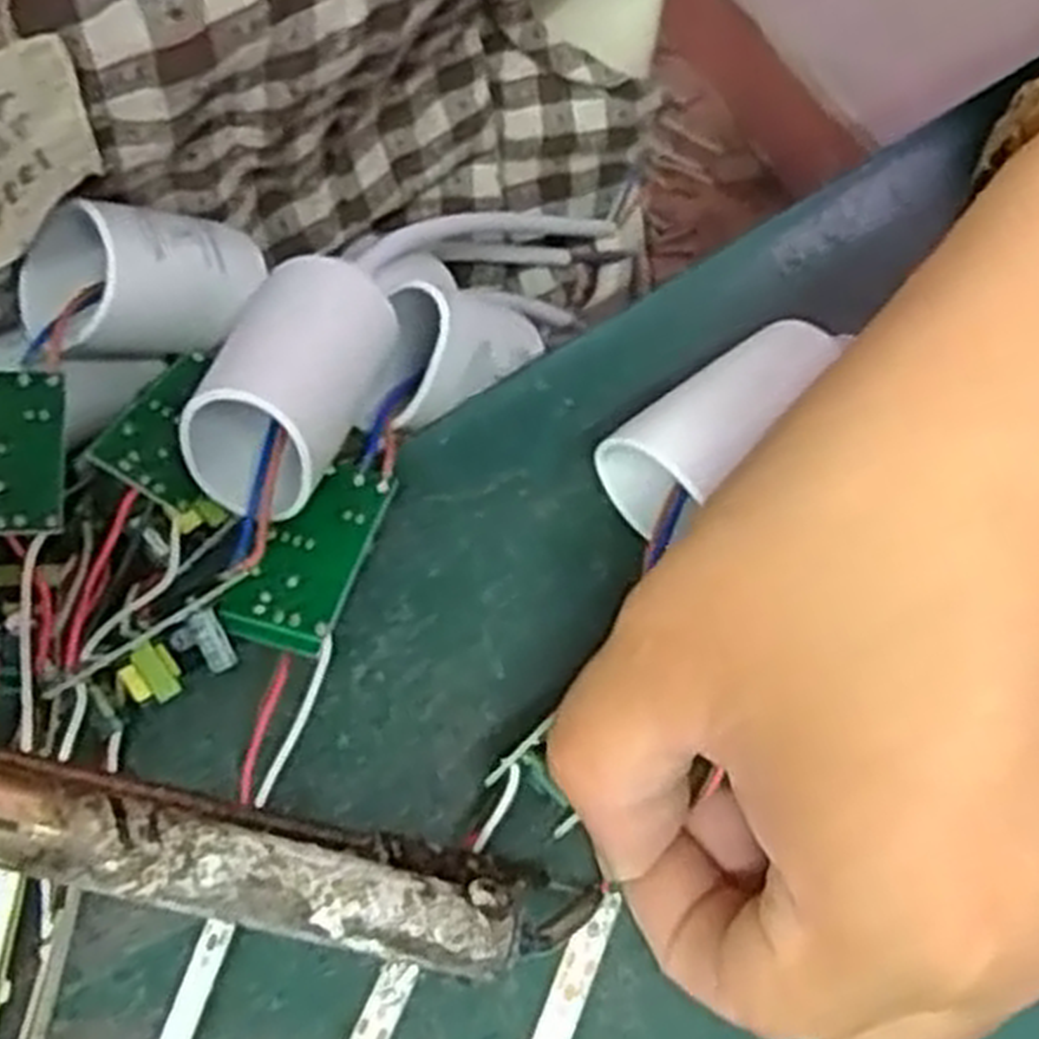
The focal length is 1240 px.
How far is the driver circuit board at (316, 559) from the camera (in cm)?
22.9
